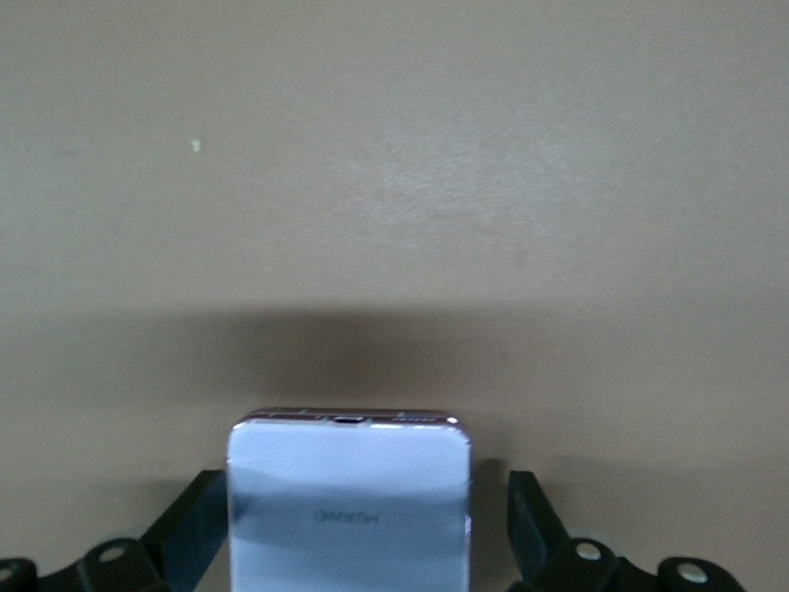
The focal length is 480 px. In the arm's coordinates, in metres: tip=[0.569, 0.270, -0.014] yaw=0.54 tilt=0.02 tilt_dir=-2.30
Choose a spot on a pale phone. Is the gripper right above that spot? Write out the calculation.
Pale phone: at (349, 500)
Spot straight below the gripper: (368, 482)
Gap right in the image ≈ -0.003 m
Gap up in the image ≈ 0.004 m
Image right, in the arm's axes = (cos(yaw), sin(yaw)) = (cos(0.54), sin(0.54)) = (0.858, 0.514)
Image up, in the arm's axes = (-sin(yaw), cos(yaw)) = (-0.514, 0.858)
Move = gap right * image right + gap up * image up = -0.003 * (0.858, 0.514) + 0.004 * (-0.514, 0.858) = (-0.005, 0.002) m
Goal = tip + move = (0.569, 0.270) + (-0.005, 0.002) = (0.564, 0.272) m
Distance to move = sqrt((-0.005)^2 + 0.002^2) = 0.005 m
Lined up (within 0.02 m)? 0.005 < 0.02, so yes
